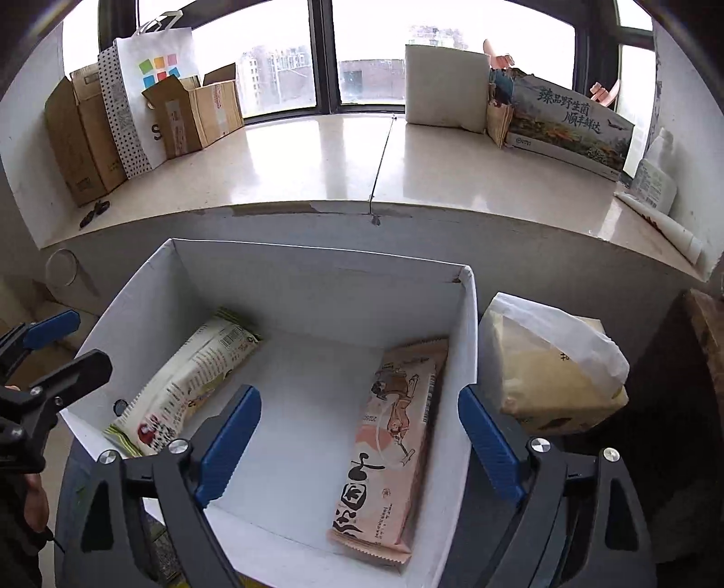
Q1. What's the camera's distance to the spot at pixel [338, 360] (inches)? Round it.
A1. Somewhere near 11 in.

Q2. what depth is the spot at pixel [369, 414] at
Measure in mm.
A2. About 218 mm.

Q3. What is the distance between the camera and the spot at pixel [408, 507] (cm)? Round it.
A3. Maybe 15 cm.

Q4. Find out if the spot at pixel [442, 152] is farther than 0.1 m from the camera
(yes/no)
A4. Yes.

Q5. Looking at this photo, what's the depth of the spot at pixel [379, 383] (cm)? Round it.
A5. Close to 24 cm.

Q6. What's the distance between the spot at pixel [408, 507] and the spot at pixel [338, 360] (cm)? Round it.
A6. 16 cm or so.

